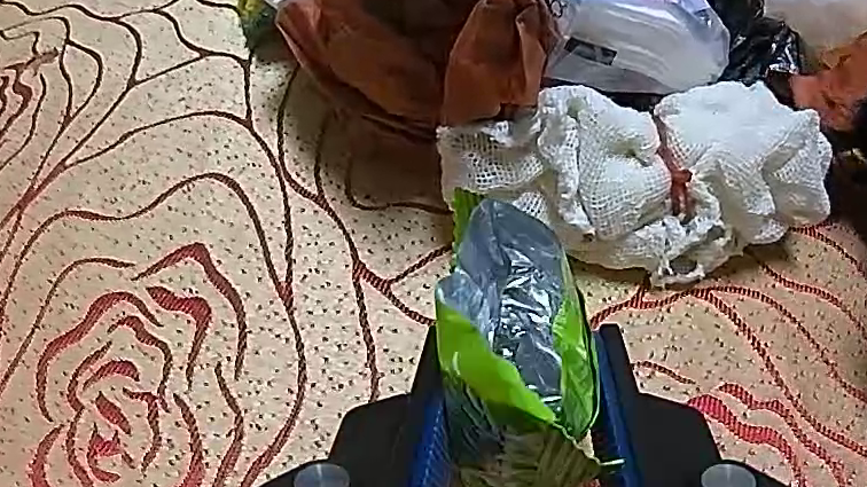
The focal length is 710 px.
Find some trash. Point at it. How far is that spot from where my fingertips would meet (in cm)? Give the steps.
Where the fingertips would meet: pixel (513, 362), depth ≈ 13.1 cm
Trash: pixel (513, 335), depth ≈ 9.2 cm
Ahead = object depth - fingertip depth = 9.2 - 13.1 = -3.9 cm
Right of the fingertips ≈ 0.0 cm
Down from the fingertips ≈ -1.4 cm
Total distance = sqrt(ahead^2 + right^2 + down^2) = sqrt((-3.9)^2 + 0.0^2 + (-1.4)^2) = 4.1 cm
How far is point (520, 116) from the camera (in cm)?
14.8
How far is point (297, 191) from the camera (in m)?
0.187
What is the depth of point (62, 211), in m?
0.173
